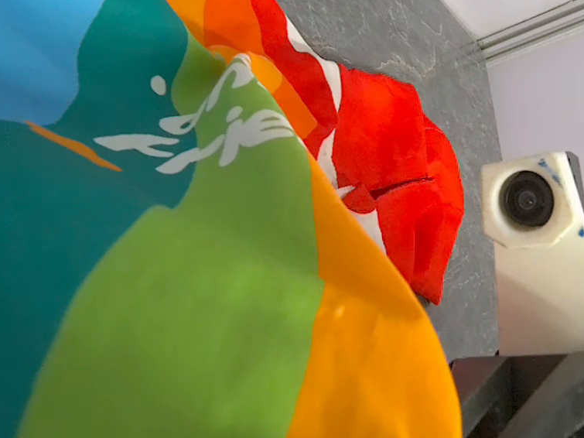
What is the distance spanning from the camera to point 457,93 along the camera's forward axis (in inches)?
26.45

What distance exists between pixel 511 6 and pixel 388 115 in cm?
52.1

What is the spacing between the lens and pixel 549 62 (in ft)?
2.57

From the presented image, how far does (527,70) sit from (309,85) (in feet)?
2.09

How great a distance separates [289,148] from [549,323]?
12.5 cm

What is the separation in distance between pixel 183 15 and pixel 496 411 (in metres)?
0.23

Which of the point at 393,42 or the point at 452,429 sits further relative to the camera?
the point at 393,42

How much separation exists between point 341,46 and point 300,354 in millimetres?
404

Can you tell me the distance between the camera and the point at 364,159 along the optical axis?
37.9 centimetres

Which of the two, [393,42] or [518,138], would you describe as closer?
[393,42]

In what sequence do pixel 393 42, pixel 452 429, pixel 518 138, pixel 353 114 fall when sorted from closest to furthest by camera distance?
pixel 452 429 < pixel 353 114 < pixel 393 42 < pixel 518 138

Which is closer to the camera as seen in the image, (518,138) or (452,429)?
(452,429)

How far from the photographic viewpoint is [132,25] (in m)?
0.22

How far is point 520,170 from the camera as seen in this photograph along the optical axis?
0.18m

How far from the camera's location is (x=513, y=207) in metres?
0.18

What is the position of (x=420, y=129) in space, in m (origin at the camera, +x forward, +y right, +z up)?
(0.416, 0.106, 0.069)

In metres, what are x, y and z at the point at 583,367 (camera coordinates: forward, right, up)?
(0.141, 0.087, -0.043)

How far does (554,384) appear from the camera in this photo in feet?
0.44

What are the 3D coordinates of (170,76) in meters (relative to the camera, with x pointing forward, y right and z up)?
(0.219, -0.042, 0.051)

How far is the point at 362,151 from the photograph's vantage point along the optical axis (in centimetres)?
37.9

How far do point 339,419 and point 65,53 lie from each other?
0.16m

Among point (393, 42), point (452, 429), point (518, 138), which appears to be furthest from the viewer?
point (518, 138)

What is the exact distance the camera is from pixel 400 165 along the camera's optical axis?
39.2 centimetres
